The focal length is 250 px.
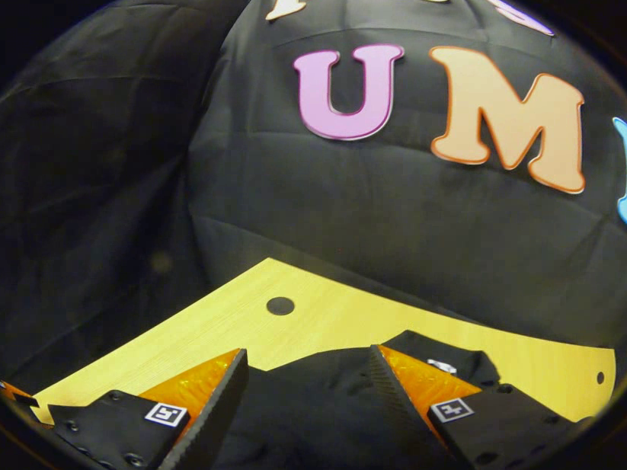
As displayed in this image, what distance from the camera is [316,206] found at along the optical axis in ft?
2.06

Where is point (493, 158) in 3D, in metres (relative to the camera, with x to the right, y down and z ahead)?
(0.344, -0.181, 0.374)

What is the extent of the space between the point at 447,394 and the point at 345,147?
56.0cm

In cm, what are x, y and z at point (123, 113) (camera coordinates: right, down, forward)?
(-68.4, -55.3, 62.4)

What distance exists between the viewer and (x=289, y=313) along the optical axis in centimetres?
40.7

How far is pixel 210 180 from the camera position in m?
0.81

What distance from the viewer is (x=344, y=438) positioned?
0.568 feet

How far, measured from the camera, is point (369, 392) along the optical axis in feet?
0.81

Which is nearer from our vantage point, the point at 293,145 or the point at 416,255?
the point at 416,255

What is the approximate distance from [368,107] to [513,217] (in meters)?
0.39

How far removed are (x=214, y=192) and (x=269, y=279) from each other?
0.49 metres

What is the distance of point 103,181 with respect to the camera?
0.56 meters

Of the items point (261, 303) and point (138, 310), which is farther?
point (138, 310)

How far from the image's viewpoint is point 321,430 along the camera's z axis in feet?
0.61

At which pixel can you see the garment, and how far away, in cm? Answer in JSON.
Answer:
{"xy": [310, 424], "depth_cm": 19.3}

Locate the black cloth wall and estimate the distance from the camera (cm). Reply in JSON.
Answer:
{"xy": [356, 219], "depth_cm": 57.9}

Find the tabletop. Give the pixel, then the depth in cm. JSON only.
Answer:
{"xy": [340, 321], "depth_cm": 40.0}

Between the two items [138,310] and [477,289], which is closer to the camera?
[477,289]

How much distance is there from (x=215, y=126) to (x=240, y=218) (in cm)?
37.5

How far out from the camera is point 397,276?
55.2 centimetres
